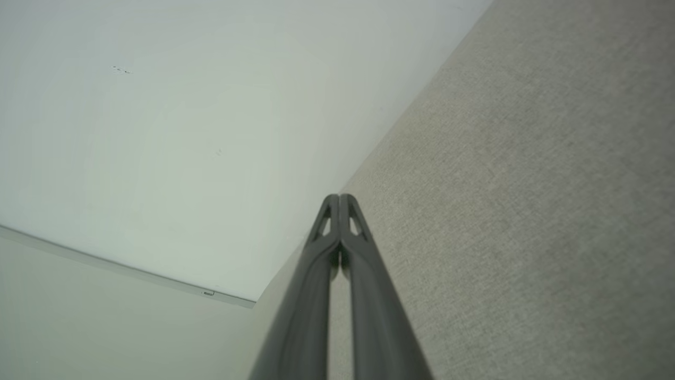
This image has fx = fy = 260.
| sensor-to-spot at pixel column 537, row 365 distance | 0.127 meters. |
| the spot at pixel column 536, row 195 ↔ the spot at pixel column 537, row 365 distance | 0.095 meters. |
| the spot at pixel column 467, row 174 z distance from camera | 0.216 meters. |
